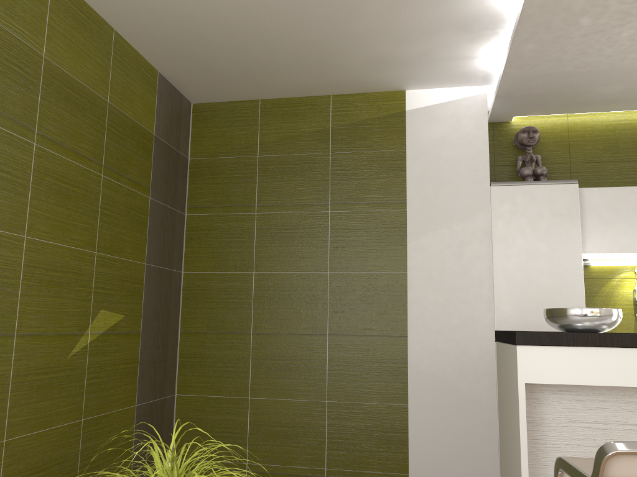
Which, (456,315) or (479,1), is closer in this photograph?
(479,1)

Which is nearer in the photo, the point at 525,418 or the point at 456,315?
the point at 525,418

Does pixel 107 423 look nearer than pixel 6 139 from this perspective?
No

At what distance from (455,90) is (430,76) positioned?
259 mm

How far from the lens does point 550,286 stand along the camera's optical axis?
342 centimetres

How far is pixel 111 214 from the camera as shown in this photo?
302 centimetres

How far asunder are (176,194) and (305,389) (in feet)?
5.20

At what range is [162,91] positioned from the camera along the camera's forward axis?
361cm

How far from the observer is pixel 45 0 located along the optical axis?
251cm

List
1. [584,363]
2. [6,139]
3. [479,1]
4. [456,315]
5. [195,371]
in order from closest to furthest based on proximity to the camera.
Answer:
[584,363], [6,139], [479,1], [456,315], [195,371]

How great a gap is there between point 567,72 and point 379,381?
2.21 meters

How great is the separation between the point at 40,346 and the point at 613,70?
3.42m

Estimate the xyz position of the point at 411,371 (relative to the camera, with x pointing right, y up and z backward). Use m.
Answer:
(0.59, -0.84, -3.50)

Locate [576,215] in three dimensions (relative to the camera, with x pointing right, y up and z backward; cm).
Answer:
(162, 15, -346)

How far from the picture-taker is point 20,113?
2342 millimetres

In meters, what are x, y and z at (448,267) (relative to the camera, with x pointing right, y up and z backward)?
(0.84, -0.19, -3.55)

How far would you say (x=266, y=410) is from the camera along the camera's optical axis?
11.9 ft

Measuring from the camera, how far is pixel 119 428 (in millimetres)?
3068

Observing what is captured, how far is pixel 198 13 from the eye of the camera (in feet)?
9.49

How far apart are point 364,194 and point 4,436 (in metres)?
2.44

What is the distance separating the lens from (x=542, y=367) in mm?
2108

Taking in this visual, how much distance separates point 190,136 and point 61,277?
1.74 metres

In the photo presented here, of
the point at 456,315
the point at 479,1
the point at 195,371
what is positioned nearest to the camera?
the point at 479,1
